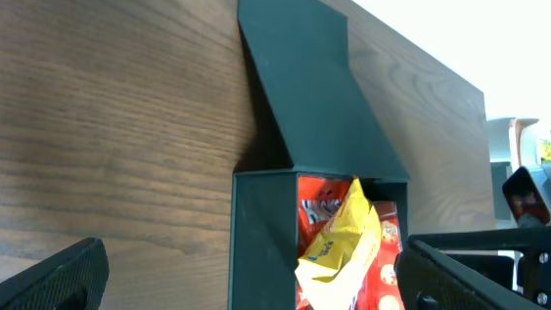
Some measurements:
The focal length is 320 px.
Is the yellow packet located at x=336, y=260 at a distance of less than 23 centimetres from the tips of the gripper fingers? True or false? True
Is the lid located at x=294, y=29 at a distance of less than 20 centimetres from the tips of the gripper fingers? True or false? False
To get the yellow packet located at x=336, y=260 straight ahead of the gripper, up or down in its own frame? Down
